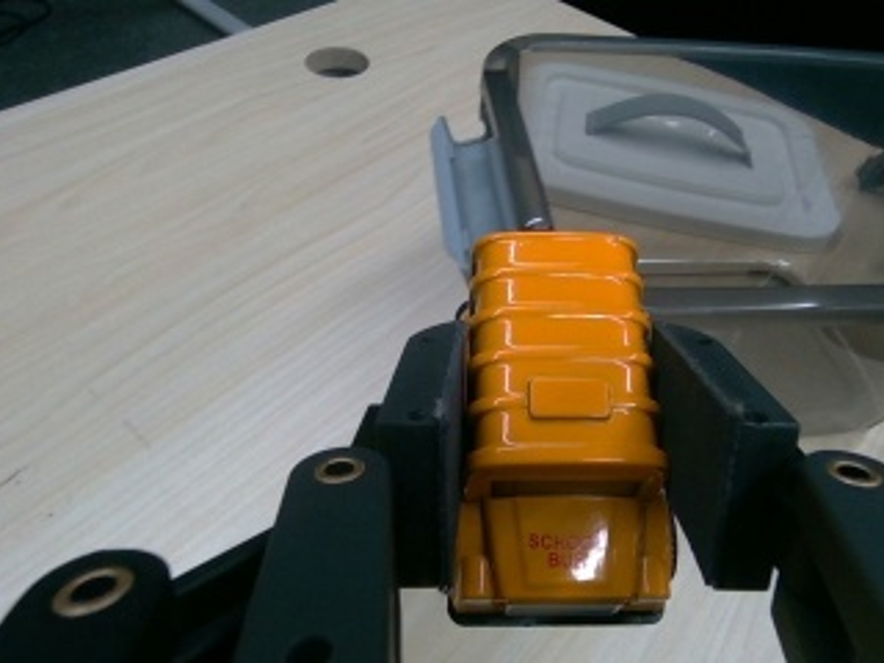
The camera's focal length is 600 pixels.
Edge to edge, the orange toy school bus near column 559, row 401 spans 1.1 inches.
